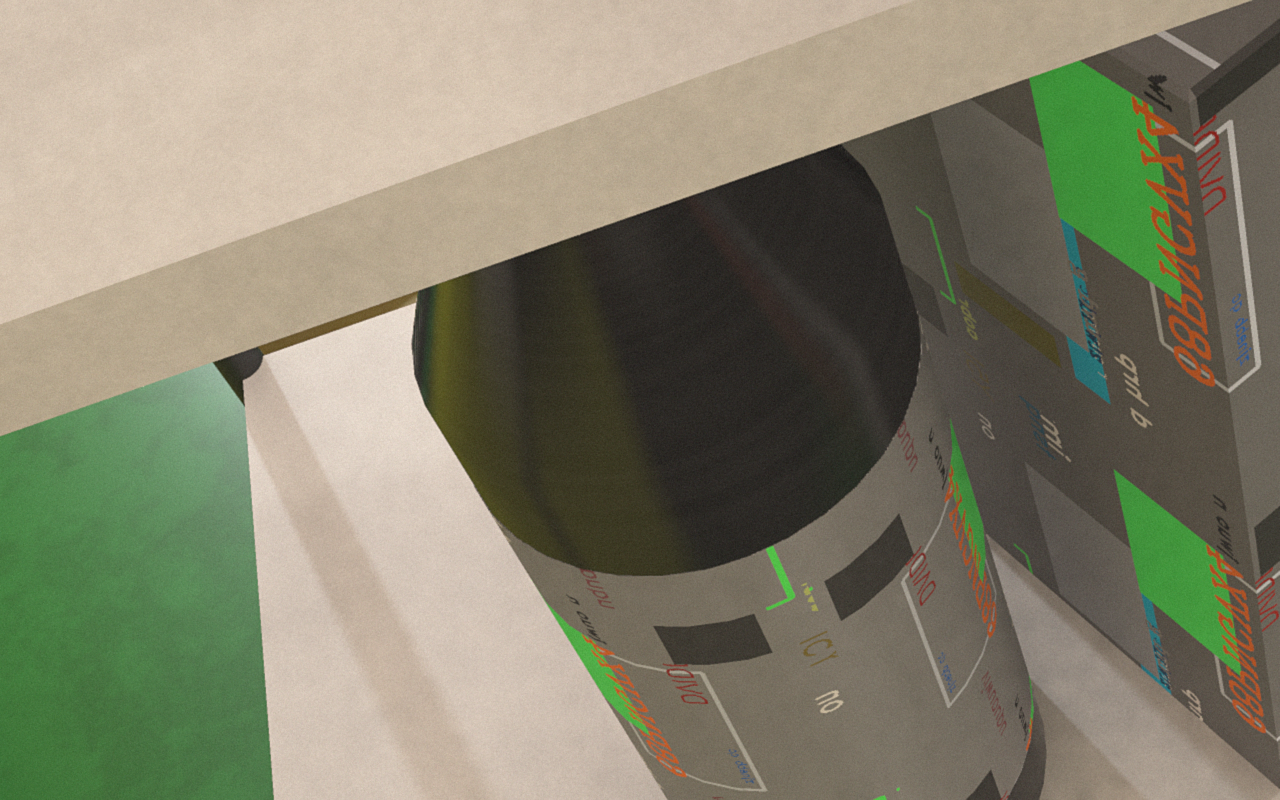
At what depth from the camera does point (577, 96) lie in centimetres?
18.1

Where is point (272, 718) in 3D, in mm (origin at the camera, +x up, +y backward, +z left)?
(-60, -406, 69)

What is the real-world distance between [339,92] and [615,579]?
0.094 m

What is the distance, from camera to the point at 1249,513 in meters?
0.279

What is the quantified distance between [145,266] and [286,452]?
0.869 ft

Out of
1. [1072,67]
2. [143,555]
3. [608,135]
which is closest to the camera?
[608,135]

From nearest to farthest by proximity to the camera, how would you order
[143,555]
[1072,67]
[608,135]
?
[608,135], [1072,67], [143,555]

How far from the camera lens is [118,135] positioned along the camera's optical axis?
0.196 metres

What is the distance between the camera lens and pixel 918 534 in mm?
280

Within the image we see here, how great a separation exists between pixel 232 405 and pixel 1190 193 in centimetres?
57.0

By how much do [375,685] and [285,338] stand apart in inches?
14.30

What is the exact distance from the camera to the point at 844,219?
254mm

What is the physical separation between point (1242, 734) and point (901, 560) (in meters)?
0.089

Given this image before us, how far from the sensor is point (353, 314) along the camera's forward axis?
2.505ft

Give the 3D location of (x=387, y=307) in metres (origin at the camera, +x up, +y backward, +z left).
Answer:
(0.033, -0.765, 0.090)

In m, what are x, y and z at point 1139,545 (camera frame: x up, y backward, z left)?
(-0.022, -0.320, -0.074)

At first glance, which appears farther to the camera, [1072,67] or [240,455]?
[240,455]

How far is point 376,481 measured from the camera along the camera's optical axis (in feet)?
1.424

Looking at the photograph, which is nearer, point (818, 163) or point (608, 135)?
point (608, 135)

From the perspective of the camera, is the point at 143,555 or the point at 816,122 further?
the point at 143,555

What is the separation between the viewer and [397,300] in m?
0.766

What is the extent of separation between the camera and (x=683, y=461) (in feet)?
0.811

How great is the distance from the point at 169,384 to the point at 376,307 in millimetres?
83
